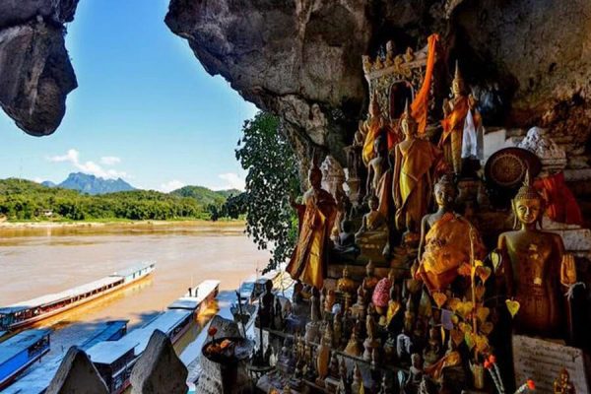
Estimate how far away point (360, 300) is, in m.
3.795
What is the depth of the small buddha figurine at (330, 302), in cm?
419.9
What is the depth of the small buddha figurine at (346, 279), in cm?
416.0
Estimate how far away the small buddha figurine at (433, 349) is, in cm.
290.4
